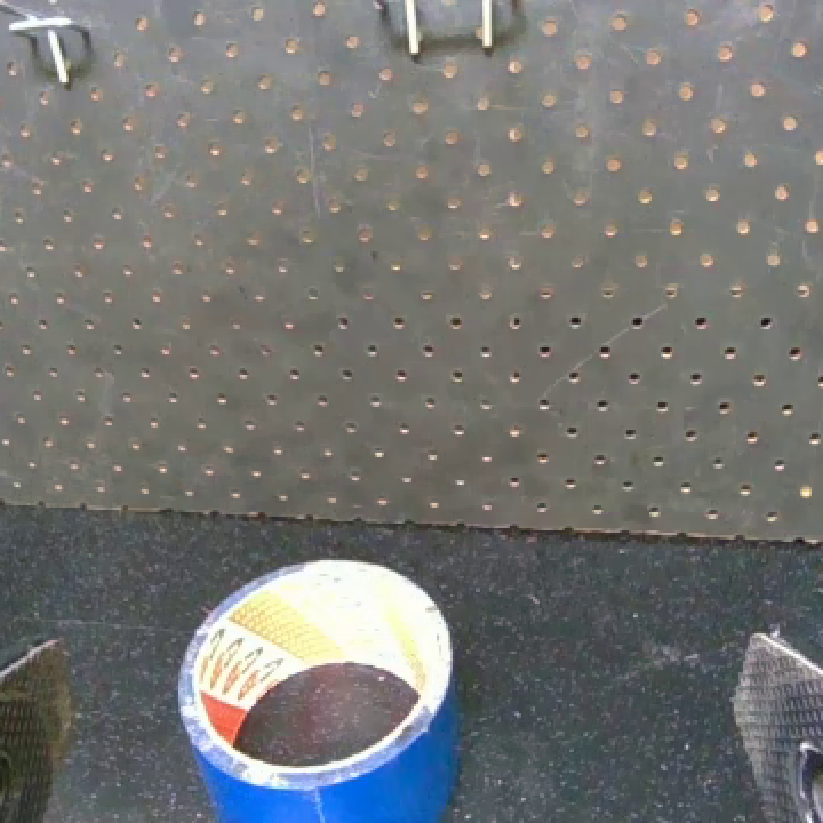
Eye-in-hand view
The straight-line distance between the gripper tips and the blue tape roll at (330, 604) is 18 cm.
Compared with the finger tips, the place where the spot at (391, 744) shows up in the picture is lower.
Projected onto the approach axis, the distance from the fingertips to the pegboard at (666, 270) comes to 23 cm.
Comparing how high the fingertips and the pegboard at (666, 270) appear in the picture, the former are lower.
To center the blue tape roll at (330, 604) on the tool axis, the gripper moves 3 cm to the left and 11 cm down.
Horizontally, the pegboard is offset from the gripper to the right.
